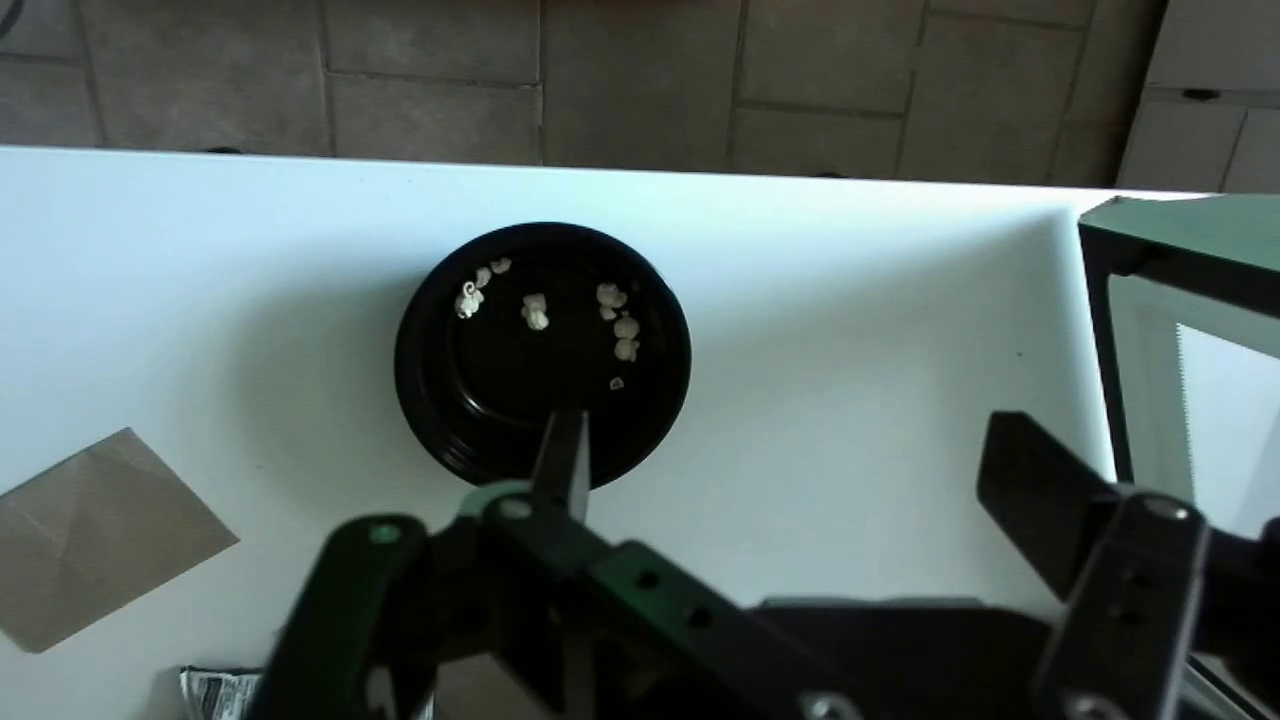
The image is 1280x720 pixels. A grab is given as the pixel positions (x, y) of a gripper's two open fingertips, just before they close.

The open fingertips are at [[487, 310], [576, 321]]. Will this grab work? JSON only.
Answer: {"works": true}

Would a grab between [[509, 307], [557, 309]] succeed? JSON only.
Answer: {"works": true}

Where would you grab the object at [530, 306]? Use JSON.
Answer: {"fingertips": [[503, 308], [562, 308]]}

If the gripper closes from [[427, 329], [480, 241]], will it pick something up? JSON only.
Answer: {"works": false, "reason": "too_narrow"}

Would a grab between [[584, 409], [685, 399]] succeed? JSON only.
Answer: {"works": false, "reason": "off_balance"}

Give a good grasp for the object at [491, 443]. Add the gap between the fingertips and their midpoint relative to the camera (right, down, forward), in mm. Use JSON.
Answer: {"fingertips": [[588, 337], [694, 318]], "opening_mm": 71, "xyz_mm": [-2, -23, 478]}

